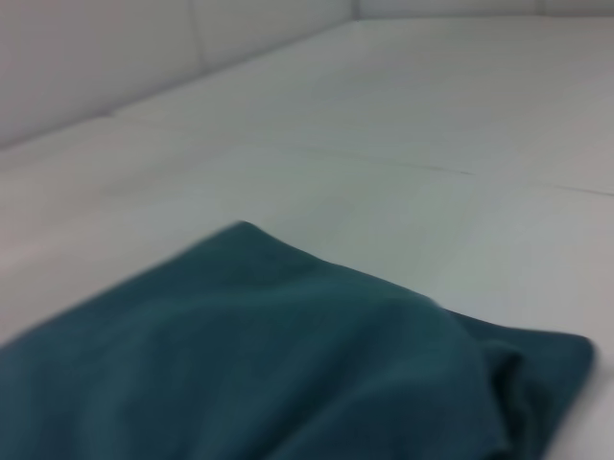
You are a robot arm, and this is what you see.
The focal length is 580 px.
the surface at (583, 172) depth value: 0.447 meters
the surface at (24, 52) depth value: 0.798 meters
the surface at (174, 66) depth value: 0.960 meters
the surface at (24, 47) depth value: 0.797 meters
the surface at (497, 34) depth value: 0.899 meters
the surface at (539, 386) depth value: 0.261 meters
